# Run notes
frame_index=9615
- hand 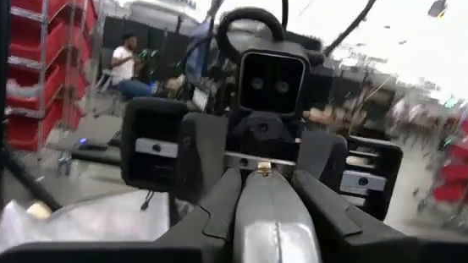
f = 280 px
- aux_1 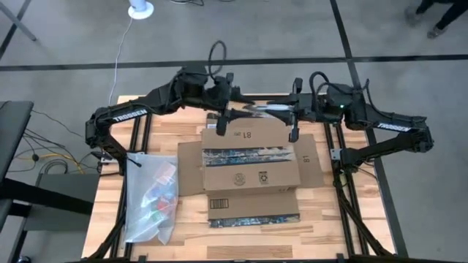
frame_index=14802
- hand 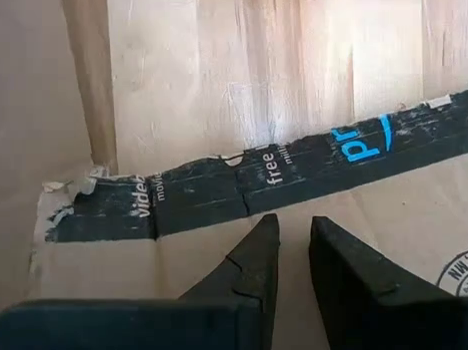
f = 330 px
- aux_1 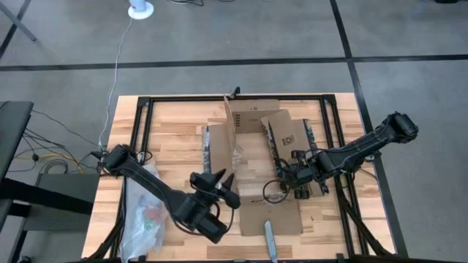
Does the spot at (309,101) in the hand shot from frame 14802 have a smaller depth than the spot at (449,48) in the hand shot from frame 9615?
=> Yep
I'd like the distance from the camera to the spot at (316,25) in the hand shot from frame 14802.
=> Around 14.0 cm
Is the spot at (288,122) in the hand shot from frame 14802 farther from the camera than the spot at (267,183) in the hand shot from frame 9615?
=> Yep
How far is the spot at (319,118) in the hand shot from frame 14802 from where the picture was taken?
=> Around 14.1 cm
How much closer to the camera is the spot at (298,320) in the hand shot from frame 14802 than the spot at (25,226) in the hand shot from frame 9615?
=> 44.3 cm
